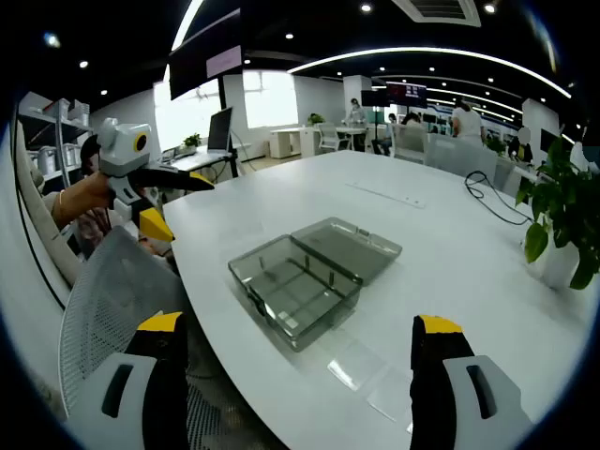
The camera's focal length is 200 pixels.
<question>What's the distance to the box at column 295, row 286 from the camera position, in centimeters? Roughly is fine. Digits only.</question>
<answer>30</answer>
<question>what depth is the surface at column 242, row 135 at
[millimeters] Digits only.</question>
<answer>4586</answer>
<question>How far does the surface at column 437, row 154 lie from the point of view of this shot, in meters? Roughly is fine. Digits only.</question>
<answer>0.87</answer>
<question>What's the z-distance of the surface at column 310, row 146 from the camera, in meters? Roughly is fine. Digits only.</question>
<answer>3.78</answer>
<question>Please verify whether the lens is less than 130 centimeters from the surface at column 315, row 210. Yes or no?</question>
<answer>Yes.</answer>
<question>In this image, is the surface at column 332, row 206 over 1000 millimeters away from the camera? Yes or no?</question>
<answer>No.</answer>
